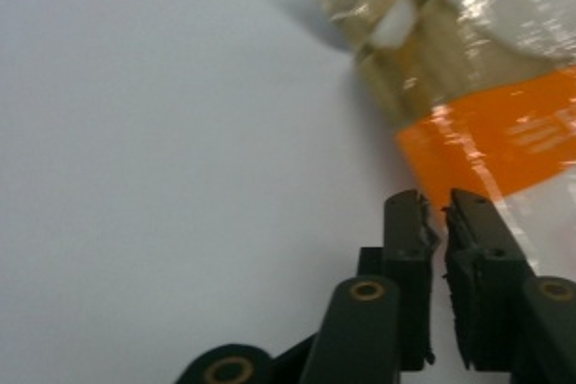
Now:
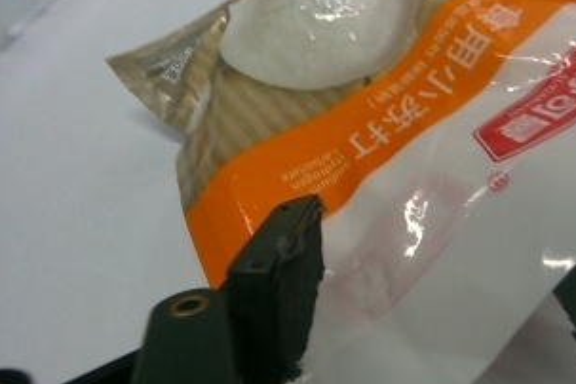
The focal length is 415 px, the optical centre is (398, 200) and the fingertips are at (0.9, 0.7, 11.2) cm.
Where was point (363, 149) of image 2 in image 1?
out of view
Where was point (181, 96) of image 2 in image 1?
[355, 1]
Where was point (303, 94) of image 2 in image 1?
[516, 53]
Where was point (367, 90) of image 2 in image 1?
[572, 71]
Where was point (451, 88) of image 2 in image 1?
out of view
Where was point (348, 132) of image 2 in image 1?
[560, 105]
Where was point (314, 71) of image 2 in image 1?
[526, 34]
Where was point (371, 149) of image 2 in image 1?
out of view
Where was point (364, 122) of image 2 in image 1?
[573, 101]
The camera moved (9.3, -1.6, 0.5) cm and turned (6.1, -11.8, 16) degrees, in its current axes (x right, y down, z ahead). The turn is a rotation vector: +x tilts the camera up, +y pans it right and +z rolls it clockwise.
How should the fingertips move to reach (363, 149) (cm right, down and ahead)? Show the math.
Same point in image 1: out of view, so can't triangulate
Depth by eye ≈ 12.9 cm
Right of the camera = (x - centre x) × depth / focal length = (363 - 398) × 12.9 / 415 = -1.1 cm
Down from the camera = (y - centre y) × depth / focal length = (149 - 200) × 12.9 / 415 = -1.6 cm
From the fingertips = (right, down, depth) - fingertips = (-1.1, -1.6, 12.9) - (0.9, 0.7, 11.2) = (-2.0, -2.3, 1.7) cm
Between the fingers? no
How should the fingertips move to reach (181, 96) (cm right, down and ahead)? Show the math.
Same point in image 1: (355, 1)
Lens distortion: small
Without the rotation = (355, 1) rotated by (-6.1, 11.8, -16) degrees = (395, 61)
Shift in x = 395 - 181 = 214 px
Pixels from centre = 395 - 398 = -3 px
Depth = (focal length × move right - pixels from centre × move ahead) / shift = (415 × 9.3 - (-3) × 0.5) / 214 = (3859.5 - (-1.5)) / 214 = 3861 / 214 = 18.0 cm
Right of the camera = (x - centre x) × depth / focal length = (181 - 398) × 18.0 / 415 = -9.4 cm
Down from the camera = (y - centre y) × depth / focal length = (96 - 200) × 18.0 / 415 = -4.5 cm
From the fingertips = (right, down, depth) - fingertips = (-9.4, -4.5, 18.0) - (0.9, 0.7, 11.2) = (-10.3, -5.2, 6.8) cm
Between the fingers? no
